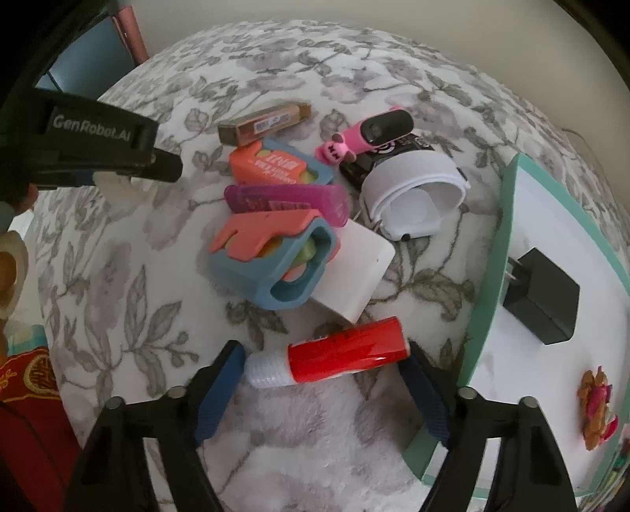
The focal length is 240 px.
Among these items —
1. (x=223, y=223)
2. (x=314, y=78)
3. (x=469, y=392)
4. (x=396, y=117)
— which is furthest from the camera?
(x=314, y=78)

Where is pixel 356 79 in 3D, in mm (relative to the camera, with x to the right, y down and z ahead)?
(40, -212, 193)

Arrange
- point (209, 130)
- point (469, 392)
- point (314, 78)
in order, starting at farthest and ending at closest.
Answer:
point (314, 78) → point (209, 130) → point (469, 392)

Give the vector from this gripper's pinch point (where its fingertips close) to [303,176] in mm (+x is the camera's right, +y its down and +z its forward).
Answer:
(-10, -95, 4)

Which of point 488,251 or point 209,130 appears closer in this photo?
point 488,251

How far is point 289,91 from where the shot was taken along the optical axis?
7.46 inches

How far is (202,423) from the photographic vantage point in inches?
2.50

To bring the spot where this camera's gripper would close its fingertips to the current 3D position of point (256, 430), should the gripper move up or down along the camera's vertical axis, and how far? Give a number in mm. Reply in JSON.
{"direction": "down", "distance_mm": 45}

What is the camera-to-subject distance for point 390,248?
4.34 inches

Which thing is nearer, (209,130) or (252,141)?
(252,141)

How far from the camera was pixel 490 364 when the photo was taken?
0.361 feet

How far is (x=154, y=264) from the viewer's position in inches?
5.45

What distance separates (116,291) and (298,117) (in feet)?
0.630

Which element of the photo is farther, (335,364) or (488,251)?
(488,251)

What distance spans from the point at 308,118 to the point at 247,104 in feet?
0.233

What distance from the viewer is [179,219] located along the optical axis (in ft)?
0.486

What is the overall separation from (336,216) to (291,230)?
0.027 metres

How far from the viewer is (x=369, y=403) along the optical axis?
4.38 inches

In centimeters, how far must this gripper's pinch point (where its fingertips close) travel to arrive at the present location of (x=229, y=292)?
5.9

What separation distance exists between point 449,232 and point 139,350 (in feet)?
0.706

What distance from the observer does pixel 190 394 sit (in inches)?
2.76

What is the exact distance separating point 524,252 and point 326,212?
0.491 ft

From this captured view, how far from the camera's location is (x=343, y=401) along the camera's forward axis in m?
0.112

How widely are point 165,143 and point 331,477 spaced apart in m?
0.299

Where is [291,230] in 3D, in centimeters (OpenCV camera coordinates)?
(-0.9, -1.6, 8.3)

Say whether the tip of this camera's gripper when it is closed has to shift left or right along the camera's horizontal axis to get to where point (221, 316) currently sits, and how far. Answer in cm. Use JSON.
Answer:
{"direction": "left", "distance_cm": 5.6}

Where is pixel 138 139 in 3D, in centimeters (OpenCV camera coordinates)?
(-6.9, -5.3, 6.2)
